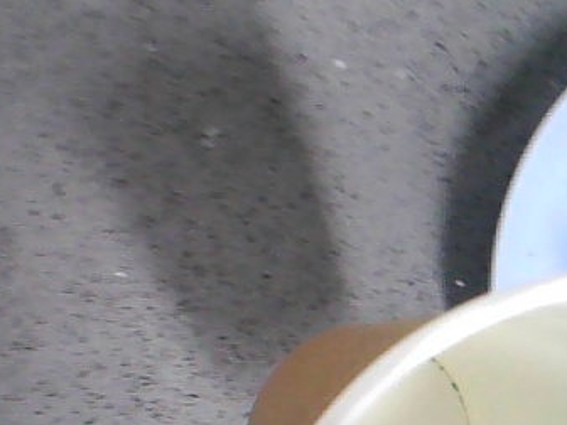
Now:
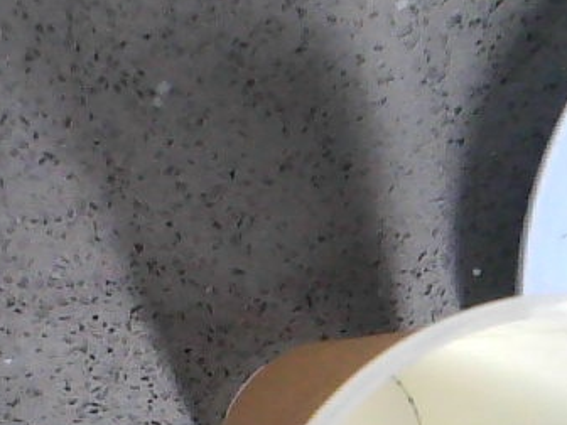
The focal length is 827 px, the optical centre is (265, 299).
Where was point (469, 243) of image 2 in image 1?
[454, 260]
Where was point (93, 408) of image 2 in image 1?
[145, 381]
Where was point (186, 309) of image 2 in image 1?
[222, 304]
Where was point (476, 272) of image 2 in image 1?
[459, 283]
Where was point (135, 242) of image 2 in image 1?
[184, 249]
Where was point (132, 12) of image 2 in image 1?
[189, 72]
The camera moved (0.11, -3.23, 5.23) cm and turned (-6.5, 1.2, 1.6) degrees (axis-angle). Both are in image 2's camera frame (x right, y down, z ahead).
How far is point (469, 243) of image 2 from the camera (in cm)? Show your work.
Match in image 1: (454, 260)
Lens distortion: small
With the camera's turn undone = (454, 260) rotated by (6.5, -1.2, -1.6) degrees = (436, 160)
Disparity in y = 160 - 243 = -83 px
Pixels from centre = 160 - 299 = -139 px
Depth = (focal length × move down - pixels from centre × move ahead) / disparity = (827 × (-3.23) - (-139) × 5.23) / (-83) = (-2671.21 - (-726.97)) / (-83) = -1944.24 / (-83) = 23.4 cm
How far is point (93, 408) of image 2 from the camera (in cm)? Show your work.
Match in image 1: (145, 381)
Lens distortion: small
With the camera's turn undone = (145, 381) rotated by (6.5, -1.2, -1.6) degrees = (129, 291)
Disparity in y = 291 - 408 = -117 px
Pixels from centre = 291 - 299 = -8 px
Depth = (focal length × move down - pixels from centre × move ahead) / disparity = (827 × (-3.23) - (-8) × 5.23) / (-117) = (-2671.21 - (-41.84)) / (-117) = -2629.37 / (-117) = 22.5 cm
